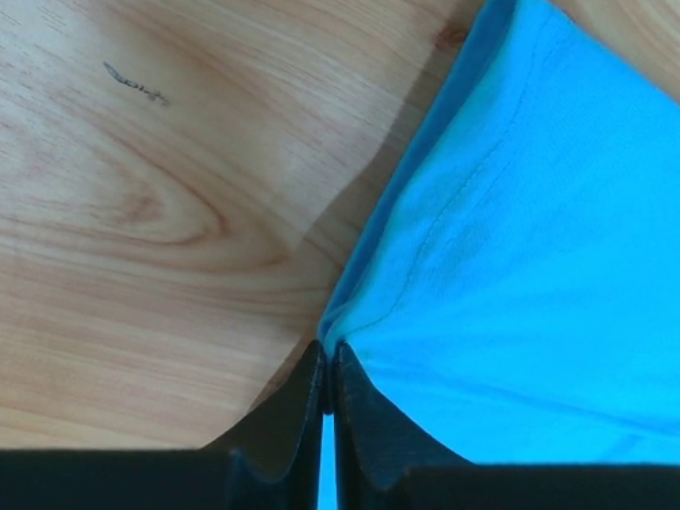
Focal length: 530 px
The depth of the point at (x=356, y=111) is 121 millimeters.
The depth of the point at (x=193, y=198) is 121 millimeters.
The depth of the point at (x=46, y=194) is 112 millimeters.
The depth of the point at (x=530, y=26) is 116 millimeters.
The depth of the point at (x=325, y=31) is 110 millimeters.
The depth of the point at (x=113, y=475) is 31 millimeters.
